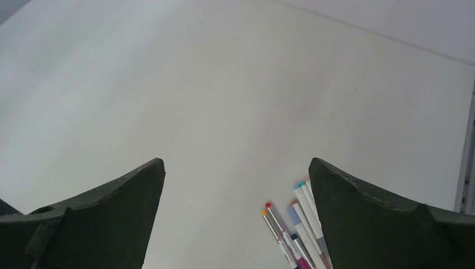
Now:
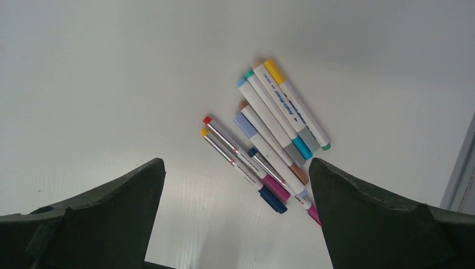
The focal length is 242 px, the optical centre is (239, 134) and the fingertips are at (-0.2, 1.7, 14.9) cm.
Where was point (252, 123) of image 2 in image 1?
[298, 215]
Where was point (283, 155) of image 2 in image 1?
[316, 244]
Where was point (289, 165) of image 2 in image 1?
[320, 253]
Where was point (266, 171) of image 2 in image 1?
[302, 254]
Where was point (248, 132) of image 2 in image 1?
[294, 221]
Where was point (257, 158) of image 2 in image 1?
[297, 242]
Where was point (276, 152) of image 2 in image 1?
[312, 240]
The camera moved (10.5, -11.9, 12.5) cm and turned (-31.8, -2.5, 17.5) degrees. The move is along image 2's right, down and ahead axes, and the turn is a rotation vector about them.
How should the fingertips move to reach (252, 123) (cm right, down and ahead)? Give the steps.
In image 1: (298, 215)
Lens distortion: small
Without the rotation = (298, 215) rotated by (31.8, 2.5, -17.5) degrees = (310, 55)
Disparity in y = 55 - 123 = -68 px
Pixels from centre = 55 - 134 = -79 px
Depth = (focal length * move down - pixels from centre * move ahead) / disparity = (242 * (-11.9) - (-79) * 12.5) / (-68) = (-2879.8 - (-987.5)) / (-68) = -1892.3 / (-68) = 27.8 cm
Right of the camera = (x - centre x) * depth / focal length = (252 - 239) * 27.8 / 242 = 1.5 cm
Down from the camera = (y - centre y) * depth / focal length = (123 - 134) * 27.8 / 242 = -1.3 cm
Offset = (right, down, depth) - fingertips = (1.5, -1.3, 27.8) - (-0.2, 1.7, 14.9) = (1.7, -3.0, 12.9) cm
Between the fingers? no
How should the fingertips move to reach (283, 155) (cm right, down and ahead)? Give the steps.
In image 1: (316, 244)
Lens distortion: small
Without the rotation = (316, 244) rotated by (31.8, 2.5, -17.5) degrees = (331, 77)
Disparity in y = 77 - 155 = -78 px
Pixels from centre = 77 - 134 = -57 px
Depth = (focal length * move down - pixels from centre * move ahead) / disparity = (242 * (-11.9) - (-57) * 12.5) / (-78) = (-2879.8 - (-712.5)) / (-78) = -2167.3 / (-78) = 27.8 cm
Right of the camera = (x - centre x) * depth / focal length = (283 - 239) * 27.8 / 242 = 5.1 cm
Down from the camera = (y - centre y) * depth / focal length = (155 - 134) * 27.8 / 242 = 2.4 cm
Offset = (right, down, depth) - fingertips = (5.1, 2.4, 27.8) - (-0.2, 1.7, 14.9) = (5.3, 0.7, 12.9) cm
Between the fingers? no
